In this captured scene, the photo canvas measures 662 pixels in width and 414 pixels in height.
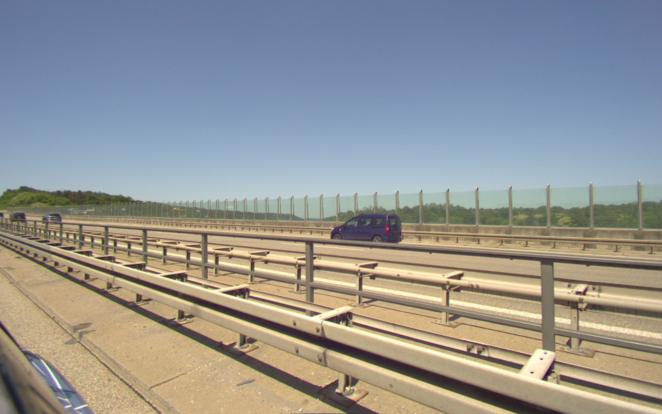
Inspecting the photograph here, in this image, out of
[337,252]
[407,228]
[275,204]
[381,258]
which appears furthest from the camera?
[275,204]

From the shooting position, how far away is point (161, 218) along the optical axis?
54.2 m

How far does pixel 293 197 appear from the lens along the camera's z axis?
34.7 metres

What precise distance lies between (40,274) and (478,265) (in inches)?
467

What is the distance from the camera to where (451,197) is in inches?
942

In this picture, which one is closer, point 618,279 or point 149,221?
point 618,279

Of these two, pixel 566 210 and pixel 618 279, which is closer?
pixel 618 279

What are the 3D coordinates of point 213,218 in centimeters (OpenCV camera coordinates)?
(-1429, 158, 4371)

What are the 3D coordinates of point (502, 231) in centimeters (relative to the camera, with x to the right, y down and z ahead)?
(1103, 154, 2144)

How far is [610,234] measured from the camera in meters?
18.1

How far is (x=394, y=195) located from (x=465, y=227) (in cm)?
572

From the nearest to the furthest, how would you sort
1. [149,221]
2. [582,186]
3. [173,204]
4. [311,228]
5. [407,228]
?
[407,228] < [582,186] < [311,228] < [173,204] < [149,221]

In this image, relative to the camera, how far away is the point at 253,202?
38.3 metres

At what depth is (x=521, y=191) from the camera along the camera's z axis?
824 inches

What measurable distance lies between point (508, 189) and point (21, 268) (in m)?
23.0

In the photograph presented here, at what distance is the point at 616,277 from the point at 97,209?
90.0m

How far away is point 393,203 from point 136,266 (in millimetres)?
20564

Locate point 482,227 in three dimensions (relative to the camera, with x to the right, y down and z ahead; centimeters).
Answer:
(1012, 135, 2225)

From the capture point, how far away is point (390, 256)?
45.6 feet

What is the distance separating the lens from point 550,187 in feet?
65.7

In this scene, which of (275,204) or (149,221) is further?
(149,221)

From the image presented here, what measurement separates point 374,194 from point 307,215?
811 cm

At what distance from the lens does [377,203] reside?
27961 millimetres
